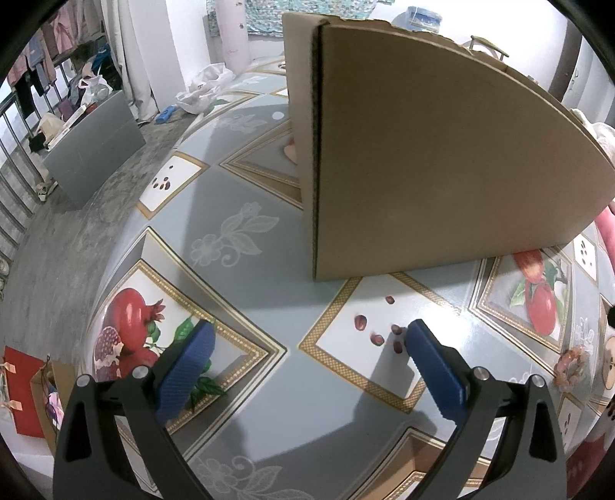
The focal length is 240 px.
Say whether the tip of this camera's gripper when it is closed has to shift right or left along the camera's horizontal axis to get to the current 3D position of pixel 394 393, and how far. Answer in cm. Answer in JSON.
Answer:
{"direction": "right", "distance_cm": 4.3}

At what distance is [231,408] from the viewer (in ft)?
0.312

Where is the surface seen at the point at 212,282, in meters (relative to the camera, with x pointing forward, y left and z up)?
(0.127, 0.054, -0.013)

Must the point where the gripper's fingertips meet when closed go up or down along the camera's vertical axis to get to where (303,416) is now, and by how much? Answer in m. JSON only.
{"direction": "down", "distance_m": 0.040}

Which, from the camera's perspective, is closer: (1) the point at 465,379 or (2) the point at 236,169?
(1) the point at 465,379

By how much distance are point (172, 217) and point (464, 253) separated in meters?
0.194

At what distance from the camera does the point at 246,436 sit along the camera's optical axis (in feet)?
0.290

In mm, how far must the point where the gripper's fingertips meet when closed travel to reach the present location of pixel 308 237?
49

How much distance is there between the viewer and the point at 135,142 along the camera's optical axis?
0.894m

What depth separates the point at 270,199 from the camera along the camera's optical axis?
0.507ft

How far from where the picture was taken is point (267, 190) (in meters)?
0.158

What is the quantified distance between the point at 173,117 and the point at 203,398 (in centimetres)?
157.1

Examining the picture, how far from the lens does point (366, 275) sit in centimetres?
12.5

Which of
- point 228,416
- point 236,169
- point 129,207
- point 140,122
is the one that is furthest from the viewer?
point 140,122

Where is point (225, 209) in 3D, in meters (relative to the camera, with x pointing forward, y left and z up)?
(0.151, 0.056, 0.034)

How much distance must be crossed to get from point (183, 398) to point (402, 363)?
0.333 ft

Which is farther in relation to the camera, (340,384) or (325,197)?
(340,384)

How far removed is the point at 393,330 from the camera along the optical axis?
0.113m

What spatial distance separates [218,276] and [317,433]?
10.0 centimetres

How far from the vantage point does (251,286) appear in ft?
0.413

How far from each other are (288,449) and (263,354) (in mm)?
51

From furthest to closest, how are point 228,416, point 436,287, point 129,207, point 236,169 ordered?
point 129,207 → point 236,169 → point 436,287 → point 228,416

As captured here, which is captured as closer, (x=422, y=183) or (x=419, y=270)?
(x=422, y=183)

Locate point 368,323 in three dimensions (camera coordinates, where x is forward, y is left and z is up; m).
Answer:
(0.115, -0.031, -0.033)

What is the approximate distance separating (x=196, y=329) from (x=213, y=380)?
1.26 inches

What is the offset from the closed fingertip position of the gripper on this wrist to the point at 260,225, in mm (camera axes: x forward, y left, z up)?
(14, 29, 56)

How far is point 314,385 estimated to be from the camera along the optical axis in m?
0.101
